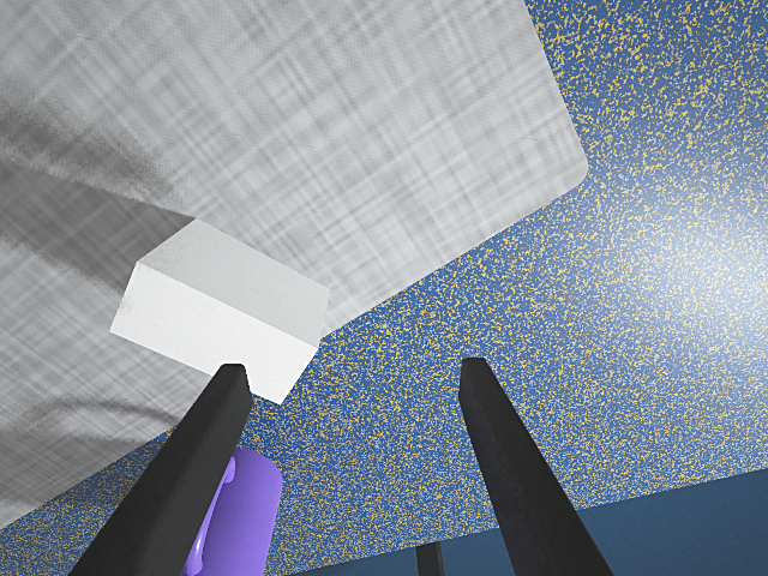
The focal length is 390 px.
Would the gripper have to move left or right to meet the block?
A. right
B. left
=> B
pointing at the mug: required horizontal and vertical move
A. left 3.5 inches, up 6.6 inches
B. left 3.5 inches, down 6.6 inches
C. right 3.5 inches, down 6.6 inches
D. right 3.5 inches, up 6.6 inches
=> B
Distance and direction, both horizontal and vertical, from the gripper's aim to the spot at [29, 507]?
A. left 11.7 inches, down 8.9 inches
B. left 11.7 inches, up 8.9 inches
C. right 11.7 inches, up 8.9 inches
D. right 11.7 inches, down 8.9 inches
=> A
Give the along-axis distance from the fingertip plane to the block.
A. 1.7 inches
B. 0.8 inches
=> A
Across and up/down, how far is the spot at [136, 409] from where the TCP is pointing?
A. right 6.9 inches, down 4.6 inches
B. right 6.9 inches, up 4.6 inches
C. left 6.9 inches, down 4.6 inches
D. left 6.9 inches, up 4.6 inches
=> C
